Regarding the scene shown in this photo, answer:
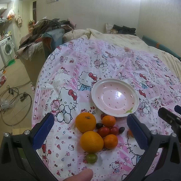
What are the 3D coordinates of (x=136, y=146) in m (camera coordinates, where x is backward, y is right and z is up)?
(-0.190, 0.136, -0.168)

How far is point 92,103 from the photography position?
31.1 cm

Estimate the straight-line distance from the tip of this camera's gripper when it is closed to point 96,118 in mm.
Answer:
157

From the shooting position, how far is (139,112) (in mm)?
291

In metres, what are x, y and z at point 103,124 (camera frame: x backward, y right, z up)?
(-0.251, 0.039, -0.107)

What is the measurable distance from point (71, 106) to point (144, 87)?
0.38m

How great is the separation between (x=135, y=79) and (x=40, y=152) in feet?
1.76

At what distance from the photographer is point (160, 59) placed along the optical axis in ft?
2.25

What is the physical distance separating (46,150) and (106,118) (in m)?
0.20

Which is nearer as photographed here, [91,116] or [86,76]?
[91,116]

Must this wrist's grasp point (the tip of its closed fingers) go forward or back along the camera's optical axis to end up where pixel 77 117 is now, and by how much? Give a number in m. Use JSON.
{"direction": "forward", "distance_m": 0.104}

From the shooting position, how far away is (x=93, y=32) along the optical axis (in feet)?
2.88

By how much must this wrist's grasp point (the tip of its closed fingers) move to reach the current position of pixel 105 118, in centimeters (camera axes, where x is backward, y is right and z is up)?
(-12.1, 4.8, -5.2)

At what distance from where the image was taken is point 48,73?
396mm

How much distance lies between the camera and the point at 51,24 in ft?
1.98

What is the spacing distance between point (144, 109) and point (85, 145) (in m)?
0.27

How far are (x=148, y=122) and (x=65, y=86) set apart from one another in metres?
0.35

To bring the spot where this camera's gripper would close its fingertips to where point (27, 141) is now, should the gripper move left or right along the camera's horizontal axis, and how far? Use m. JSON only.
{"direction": "left", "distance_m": 0.053}

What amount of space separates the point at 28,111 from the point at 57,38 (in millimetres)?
791

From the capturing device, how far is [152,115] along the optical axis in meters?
0.28

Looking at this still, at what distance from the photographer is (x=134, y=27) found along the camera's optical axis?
4.263 ft

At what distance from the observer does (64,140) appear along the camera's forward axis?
0.20 meters

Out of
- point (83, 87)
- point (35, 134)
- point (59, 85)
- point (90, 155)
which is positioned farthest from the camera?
point (83, 87)

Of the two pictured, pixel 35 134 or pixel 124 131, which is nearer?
pixel 35 134

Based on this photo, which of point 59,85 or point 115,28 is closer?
point 59,85

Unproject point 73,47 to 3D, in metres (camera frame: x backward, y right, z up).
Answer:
(-0.545, -0.118, 0.302)

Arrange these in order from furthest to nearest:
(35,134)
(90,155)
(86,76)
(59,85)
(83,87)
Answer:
1. (86,76)
2. (83,87)
3. (59,85)
4. (90,155)
5. (35,134)
